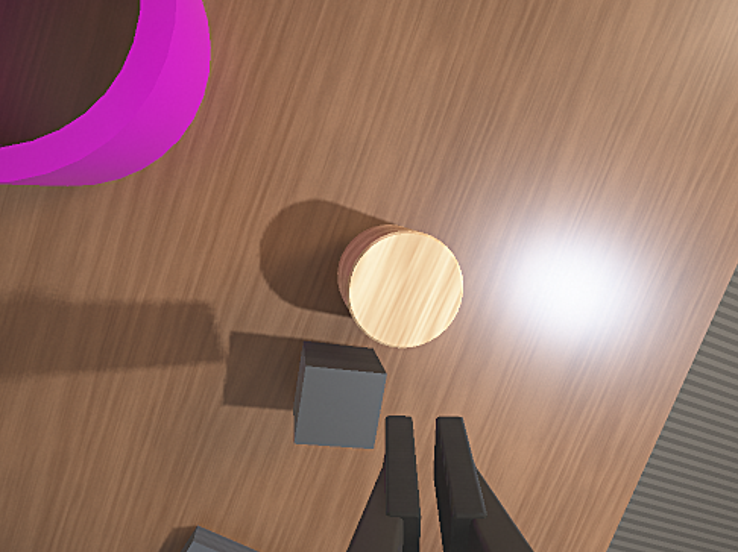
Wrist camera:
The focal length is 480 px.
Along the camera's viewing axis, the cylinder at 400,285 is 14.8 cm out.
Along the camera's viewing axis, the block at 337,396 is 15.5 cm out.
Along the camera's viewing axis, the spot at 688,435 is 98.5 cm out.
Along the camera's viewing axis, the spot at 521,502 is 20.5 cm out.
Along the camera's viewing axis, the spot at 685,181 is 19.1 cm out.
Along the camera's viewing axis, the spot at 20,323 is 16.1 cm out.
